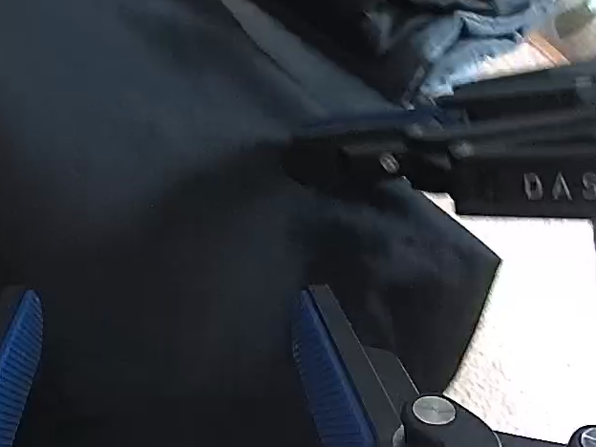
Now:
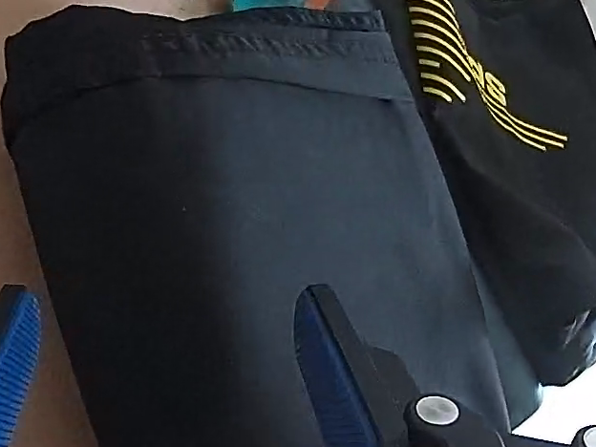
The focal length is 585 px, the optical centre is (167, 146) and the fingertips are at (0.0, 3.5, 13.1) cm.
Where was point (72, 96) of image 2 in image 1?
out of view
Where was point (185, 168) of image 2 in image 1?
out of view
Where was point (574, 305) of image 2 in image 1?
[362, 0]
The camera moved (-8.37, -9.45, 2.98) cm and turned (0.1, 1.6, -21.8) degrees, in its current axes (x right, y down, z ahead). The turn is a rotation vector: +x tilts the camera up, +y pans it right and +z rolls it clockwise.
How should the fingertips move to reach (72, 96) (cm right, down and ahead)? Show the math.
In image 1: out of view, so can't triangulate
Estimated depth ≈ 16.6 cm
Right of the camera = (x − centre x) × depth / focal length = (72 − 167) × 16.6 / 585 = -2.7 cm
Down from the camera = (y − centre y) × depth / focal length = (96 − 146) × 16.6 / 585 = -1.4 cm
Offset = (right, down, depth) − fingertips = (-2.7, -1.4, 16.6) − (0.0, 3.5, 13.1) = (-2.7, -4.9, 3.5) cm
Between the fingers? no
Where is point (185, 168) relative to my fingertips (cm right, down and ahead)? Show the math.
In image 1: out of view, so can't triangulate
Estimated depth ≈ 16.0 cm
Right of the camera = (x − centre x) × depth / focal length = (185 − 167) × 16.0 / 585 = 0.5 cm
Down from the camera = (y − centre y) × depth / focal length = (168 − 146) × 16.0 / 585 = 0.6 cm
Offset = (right, down, depth) − fingertips = (0.5, 0.6, 16.0) − (0.0, 3.5, 13.1) = (0.5, -2.9, 2.9) cm
Between the fingers? no
